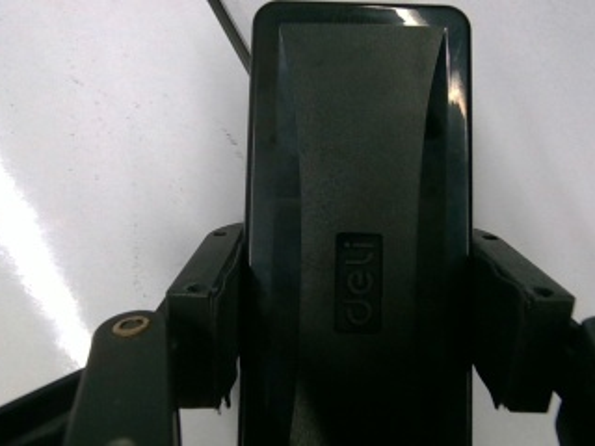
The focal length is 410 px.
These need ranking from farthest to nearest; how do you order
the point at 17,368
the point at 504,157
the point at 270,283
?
the point at 504,157
the point at 17,368
the point at 270,283

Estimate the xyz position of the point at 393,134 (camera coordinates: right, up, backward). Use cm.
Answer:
(1.8, 1.7, -7.7)

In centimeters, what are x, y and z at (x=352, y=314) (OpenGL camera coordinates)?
(1.0, -1.7, -7.6)

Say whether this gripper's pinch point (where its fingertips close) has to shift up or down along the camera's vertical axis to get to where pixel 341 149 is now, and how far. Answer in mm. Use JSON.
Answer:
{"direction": "up", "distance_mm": 20}

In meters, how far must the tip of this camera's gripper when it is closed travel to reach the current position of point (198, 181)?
0.044

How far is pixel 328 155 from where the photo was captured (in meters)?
0.077

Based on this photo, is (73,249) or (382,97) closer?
(382,97)

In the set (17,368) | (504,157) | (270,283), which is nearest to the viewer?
(270,283)

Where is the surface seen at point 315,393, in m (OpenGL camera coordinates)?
(0.003, -0.032, -0.076)

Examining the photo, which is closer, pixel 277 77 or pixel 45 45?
pixel 277 77

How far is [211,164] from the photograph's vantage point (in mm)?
115

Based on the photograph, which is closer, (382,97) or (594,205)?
(382,97)

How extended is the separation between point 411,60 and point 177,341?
66 mm

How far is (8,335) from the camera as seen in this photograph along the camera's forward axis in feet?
0.341

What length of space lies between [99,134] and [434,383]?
10.2cm

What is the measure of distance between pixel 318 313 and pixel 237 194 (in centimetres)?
5.1

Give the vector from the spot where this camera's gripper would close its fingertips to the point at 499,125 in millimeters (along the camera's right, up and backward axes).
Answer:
(56, 39, -22)

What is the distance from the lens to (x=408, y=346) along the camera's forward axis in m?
0.075

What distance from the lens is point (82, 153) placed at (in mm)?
110

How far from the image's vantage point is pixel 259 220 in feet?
0.256

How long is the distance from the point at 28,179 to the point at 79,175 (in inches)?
0.48

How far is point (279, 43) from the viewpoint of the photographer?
78mm

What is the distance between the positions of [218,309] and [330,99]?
0.144ft

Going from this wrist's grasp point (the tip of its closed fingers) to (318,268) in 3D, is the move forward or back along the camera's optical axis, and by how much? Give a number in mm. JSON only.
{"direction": "back", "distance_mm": 36}

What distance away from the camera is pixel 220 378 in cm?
6.8

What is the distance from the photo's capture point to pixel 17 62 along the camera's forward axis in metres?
0.109

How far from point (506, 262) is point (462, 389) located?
0.025m
